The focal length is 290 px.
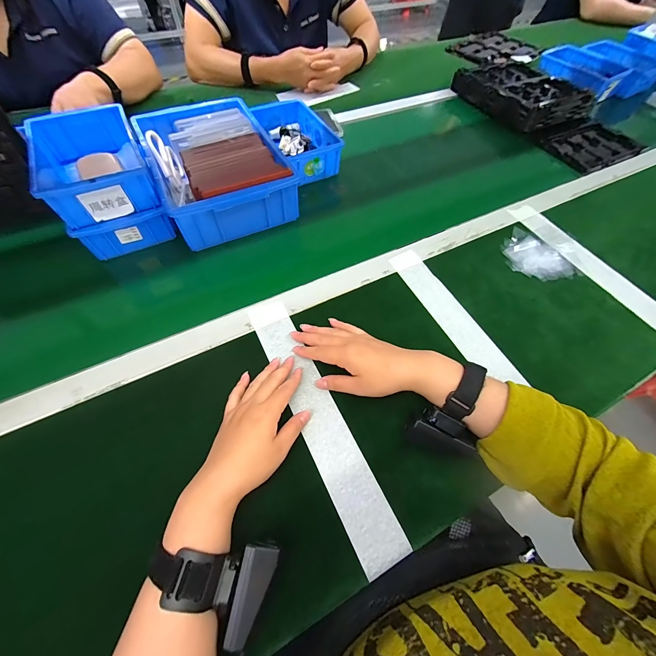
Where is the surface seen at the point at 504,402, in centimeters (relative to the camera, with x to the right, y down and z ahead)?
(18.2, 7.7, 30.3)

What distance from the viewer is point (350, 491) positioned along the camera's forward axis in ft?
1.014

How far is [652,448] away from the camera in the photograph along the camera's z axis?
111.0cm

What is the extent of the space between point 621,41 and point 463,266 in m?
1.113

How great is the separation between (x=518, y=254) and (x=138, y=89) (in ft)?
3.024

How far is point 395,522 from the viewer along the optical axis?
29.6 cm

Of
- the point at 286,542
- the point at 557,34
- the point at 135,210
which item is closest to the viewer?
the point at 286,542

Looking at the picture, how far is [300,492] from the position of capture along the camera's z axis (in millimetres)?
313

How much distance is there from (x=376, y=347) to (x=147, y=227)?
401mm

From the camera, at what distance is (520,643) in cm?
19.2

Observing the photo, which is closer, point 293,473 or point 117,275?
point 293,473

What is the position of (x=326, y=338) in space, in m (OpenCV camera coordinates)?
(-0.002, 0.014, 0.375)

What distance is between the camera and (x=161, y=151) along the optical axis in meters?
0.531

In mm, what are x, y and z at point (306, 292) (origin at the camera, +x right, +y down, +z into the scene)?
(-32, -54, 442)

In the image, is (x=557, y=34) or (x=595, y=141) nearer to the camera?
(x=595, y=141)

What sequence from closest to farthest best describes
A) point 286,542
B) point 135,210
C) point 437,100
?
point 286,542 → point 135,210 → point 437,100

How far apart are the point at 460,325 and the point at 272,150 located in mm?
419

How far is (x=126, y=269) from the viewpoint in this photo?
49.6 cm

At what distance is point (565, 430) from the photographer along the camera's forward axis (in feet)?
0.929

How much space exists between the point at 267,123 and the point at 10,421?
2.209 feet

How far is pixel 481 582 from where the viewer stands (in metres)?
0.243

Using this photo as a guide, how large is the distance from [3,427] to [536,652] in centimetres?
53.0
